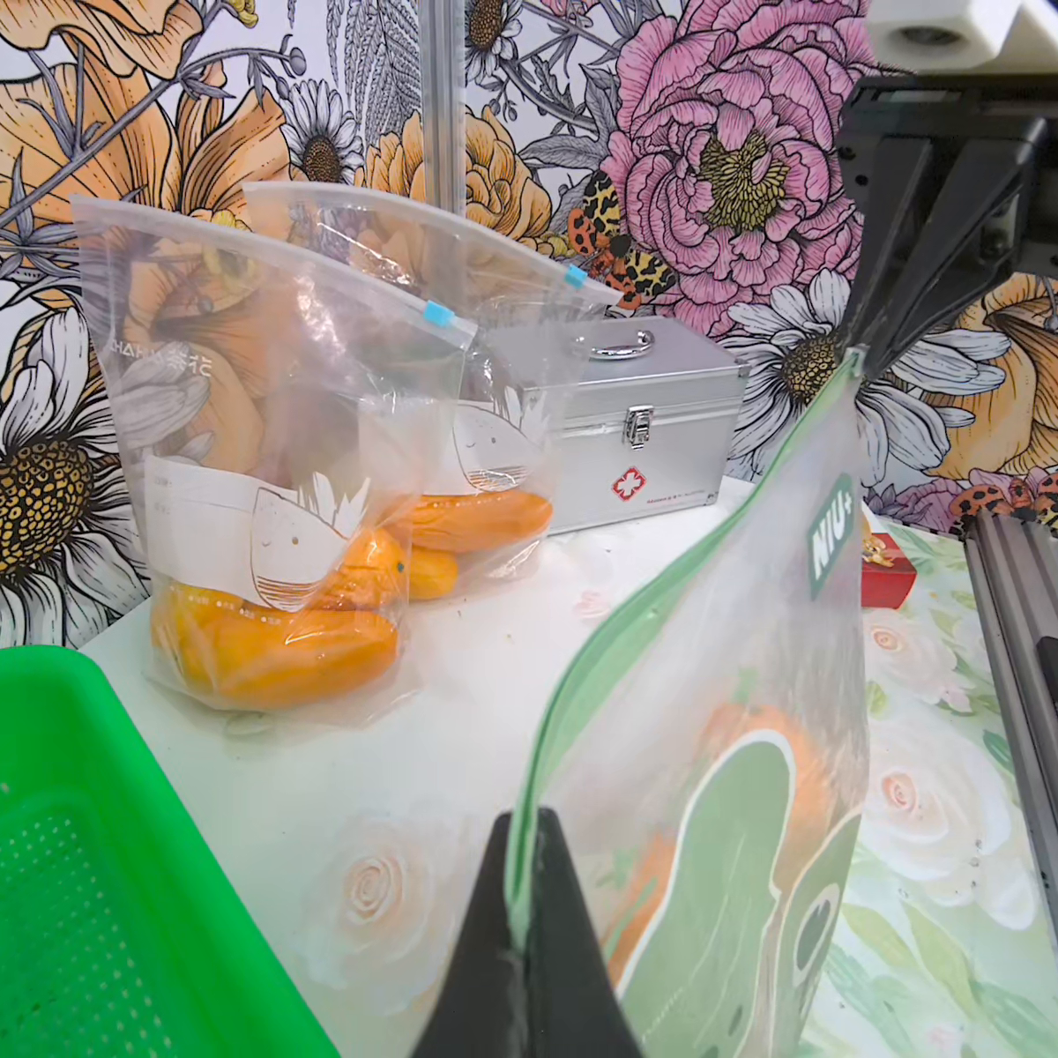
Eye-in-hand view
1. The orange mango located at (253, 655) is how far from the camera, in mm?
400 millimeters.
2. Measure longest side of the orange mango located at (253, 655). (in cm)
17.0 centimeters.
